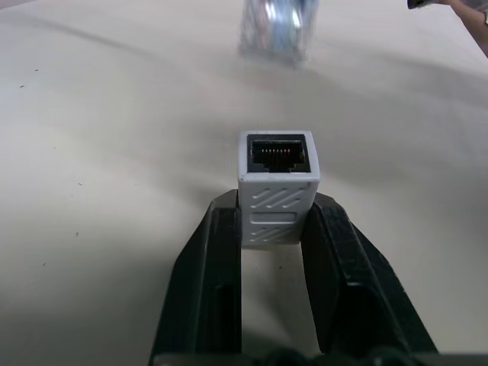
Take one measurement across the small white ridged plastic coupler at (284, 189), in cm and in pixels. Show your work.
Real size ≈ 2.0 cm
Endpoints: (238, 189), (316, 189)
Apparent size = 316 - 238 = 78 px
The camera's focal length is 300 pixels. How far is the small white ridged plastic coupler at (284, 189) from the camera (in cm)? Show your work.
Depth = focal length * real size / apparent size = 300 * 2.0 / 78 = 7.7 cm
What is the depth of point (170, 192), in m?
0.116
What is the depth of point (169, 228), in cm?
10.4
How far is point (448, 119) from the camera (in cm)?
17.7
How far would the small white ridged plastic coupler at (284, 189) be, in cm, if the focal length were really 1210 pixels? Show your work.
Depth = focal length * real size / apparent size = 1210 * 2.0 / 78 = 31.0 cm
